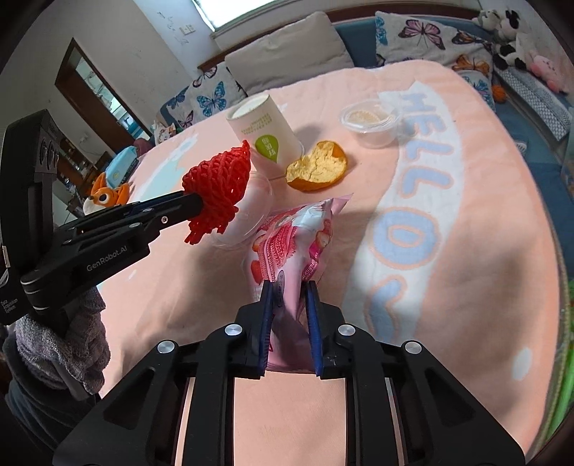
(1) which of the pouch at (298,244) and point (292,177) does the camera see from farther away
Solution: Point (292,177).
(2) What's the depth to point (166,97) in mm?
Solution: ~1318 mm.
(3) How far back from the lens is point (225,302) in mm?
Solution: ~185 mm.
(4) Depth estimate for point (414,263), please. Give it in mm.
Solution: ~139 mm.
(5) Distance, the pouch at (298,244) to point (379,296) in mm?
Solution: ~71 mm.
(6) Of point (287,280) and point (379,296), which lies nearer to the camera?
Solution: Point (287,280).
(7) Measure how far point (287,280) and point (225,302) are from each other. Give it in mm.
Solution: ~99 mm.
(8) Check: point (195,195) nearer than 300 mm to camera? (Y/N)
Solution: Y.
